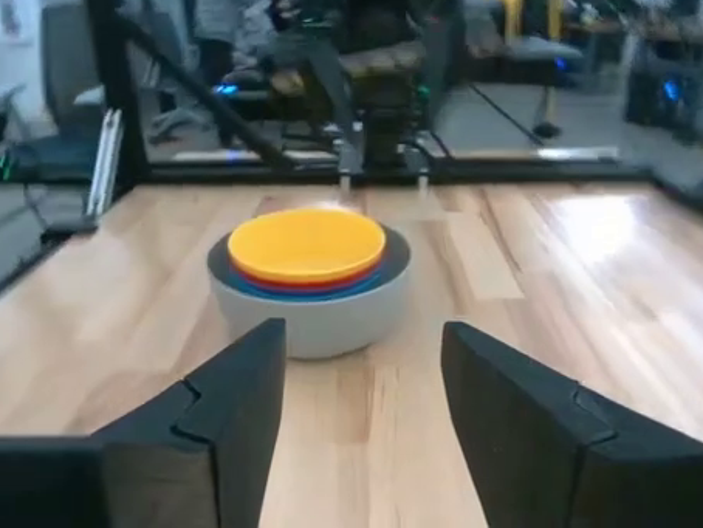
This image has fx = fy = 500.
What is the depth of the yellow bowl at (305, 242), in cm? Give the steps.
Actual size ≈ 11.6 cm
Edges: (228, 246), (384, 246)
Size in the image = 384 − 228 = 156 px
Depth = focal length × actual size / size in the image = 500 × 11.6 / 156 = 37.2 cm
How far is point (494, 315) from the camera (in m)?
0.409
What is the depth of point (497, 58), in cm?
36.8
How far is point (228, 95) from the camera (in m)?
1.087
